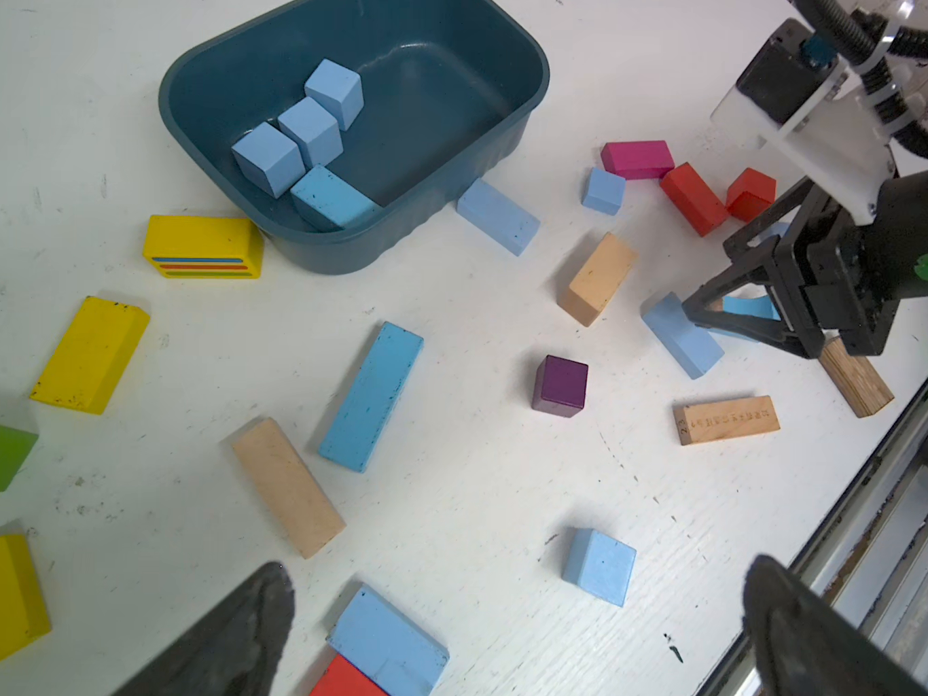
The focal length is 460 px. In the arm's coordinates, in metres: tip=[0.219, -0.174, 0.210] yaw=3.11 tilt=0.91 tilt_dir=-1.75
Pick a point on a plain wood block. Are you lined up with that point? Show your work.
Plain wood block: pixel (295, 500)
Where the gripper would land if lowered vertically: (461, 560)
Offset right in the picture ≈ -0.094 m
Offset up in the picture ≈ 0.029 m
Picture right, in the arm's axes = (cos(yaw), sin(yaw)) = (cos(3.11), sin(3.11)) = (-1.000, 0.032)
Picture up, in the arm's axes = (-sin(yaw), cos(yaw)) = (-0.032, -1.000)
Move = offset right * picture right + offset up * picture up = -0.094 * (-1.000, 0.032) + 0.029 * (-0.032, -1.000) = (0.093, -0.032) m
Target = tip + move = (0.219, -0.174) + (0.093, -0.032) = (0.312, -0.206) m
Length of the move = sqrt(0.093^2 + (-0.032)^2) = 0.098 m
Lined up (within 0.02 m)? 0.098 >= 0.02, so no
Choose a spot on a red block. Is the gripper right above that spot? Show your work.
Red block: pixel (685, 188)
Where the gripper would land if lowered vertically: (461, 560)
Offset right in the picture ≈ 0.182 m
Offset up in the picture ≈ 0.274 m
Picture right, in the arm's axes = (cos(yaw), sin(yaw)) = (cos(3.11), sin(3.11)) = (-1.000, 0.032)
Picture up, in the arm's axes = (-sin(yaw), cos(yaw)) = (-0.032, -1.000)
Move = offset right * picture right + offset up * picture up = 0.182 * (-1.000, 0.032) + 0.274 * (-0.032, -1.000) = (-0.191, -0.268) m
Target = tip + move = (0.219, -0.174) + (-0.191, -0.268) = (0.028, -0.442) m
Length of the move = sqrt((-0.191)^2 + (-0.268)^2) = 0.329 m
Lined up (within 0.02 m)? 0.329 >= 0.02, so no
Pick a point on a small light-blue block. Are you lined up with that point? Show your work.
Small light-blue block: pixel (377, 639)
Where the gripper would land if lowered vertically: (461, 560)
Offset right in the picture ≈ -0.042 m
Offset up in the picture ≈ -0.034 m
Picture right, in the arm's axes = (cos(yaw), sin(yaw)) = (cos(3.11), sin(3.11)) = (-1.000, 0.032)
Picture up, in the arm's axes = (-sin(yaw), cos(yaw)) = (-0.032, -1.000)
Move = offset right * picture right + offset up * picture up = -0.042 * (-1.000, 0.032) + (-0.034) * (-0.032, -1.000) = (0.043, 0.033) m
Target = tip + move = (0.219, -0.174) + (0.043, 0.033) = (0.262, -0.141) m
Length of the move = sqrt(0.043^2 + 0.033^2) = 0.054 m
Lined up (within 0.02 m)? 0.054 >= 0.02, so no
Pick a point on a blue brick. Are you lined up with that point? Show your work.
Blue brick: pixel (486, 208)
Where the gripper would land if lowered vertically: (461, 560)
Offset right in the picture ≈ 0.007 m
Offset up in the picture ≈ 0.228 m
Picture right, in the arm's axes = (cos(yaw), sin(yaw)) = (cos(3.11), sin(3.11)) = (-1.000, 0.032)
Picture up, in the arm's axes = (-sin(yaw), cos(yaw)) = (-0.032, -1.000)
Move = offset right * picture right + offset up * picture up = 0.007 * (-1.000, 0.032) + 0.228 * (-0.032, -1.000) = (-0.014, -0.228) m
Target = tip + move = (0.219, -0.174) + (-0.014, -0.228) = (0.205, -0.402) m
Length of the move = sqrt((-0.014)^2 + (-0.228)^2) = 0.228 m
Lined up (within 0.02 m)? 0.228 >= 0.02, so no
